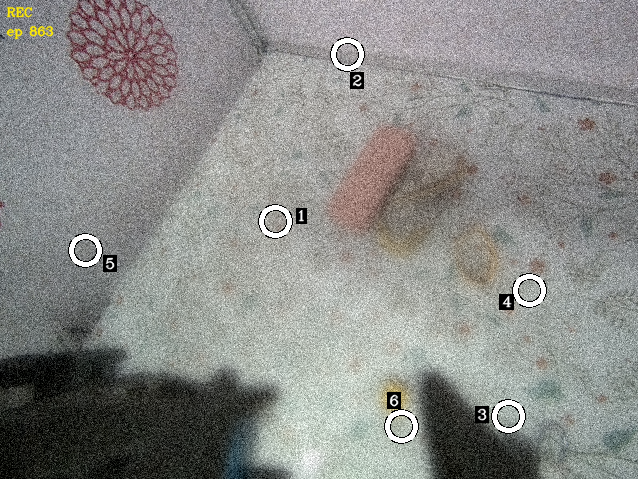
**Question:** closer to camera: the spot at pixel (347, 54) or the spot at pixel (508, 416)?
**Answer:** spot at pixel (508, 416)

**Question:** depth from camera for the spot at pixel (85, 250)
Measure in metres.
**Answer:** 0.549

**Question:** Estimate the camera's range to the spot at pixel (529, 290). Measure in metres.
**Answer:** 0.305

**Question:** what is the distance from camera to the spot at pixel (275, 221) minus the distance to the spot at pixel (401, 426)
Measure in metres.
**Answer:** 0.152

